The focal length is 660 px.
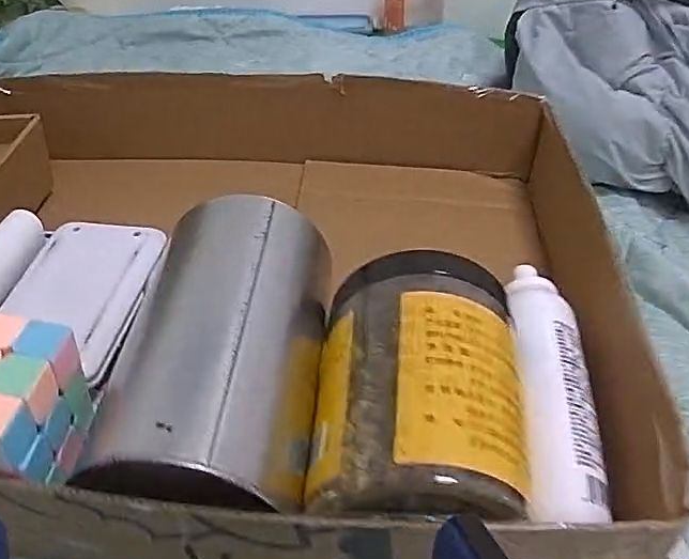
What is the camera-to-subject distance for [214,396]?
219mm

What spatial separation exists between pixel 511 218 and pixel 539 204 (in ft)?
0.079

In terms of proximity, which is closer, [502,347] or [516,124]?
[502,347]

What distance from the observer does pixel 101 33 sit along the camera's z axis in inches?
33.73

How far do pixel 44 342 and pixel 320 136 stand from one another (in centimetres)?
34.1

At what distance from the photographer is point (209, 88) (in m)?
0.494

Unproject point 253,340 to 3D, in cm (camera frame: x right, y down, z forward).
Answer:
(-3.4, 2.3, 24.5)

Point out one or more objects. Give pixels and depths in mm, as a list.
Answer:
- metal cylinder [225, 347]: 238 mm
- yellow-labelled jar [428, 390]: 227 mm
- shallow cardboard box [588, 208]: 364 mm
- white tube [562, 396]: 272 mm

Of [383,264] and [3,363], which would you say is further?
[383,264]

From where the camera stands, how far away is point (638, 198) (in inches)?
20.68

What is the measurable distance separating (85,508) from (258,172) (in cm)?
35.4

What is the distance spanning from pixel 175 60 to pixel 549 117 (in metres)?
0.515

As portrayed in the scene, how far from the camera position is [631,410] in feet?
0.878

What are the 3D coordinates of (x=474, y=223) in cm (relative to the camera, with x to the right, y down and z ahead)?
(9.3, -4.0, 46.3)

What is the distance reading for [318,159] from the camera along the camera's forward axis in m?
0.531

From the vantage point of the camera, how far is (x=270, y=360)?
0.796 feet

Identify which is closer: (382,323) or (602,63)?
(382,323)

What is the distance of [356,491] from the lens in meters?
0.209
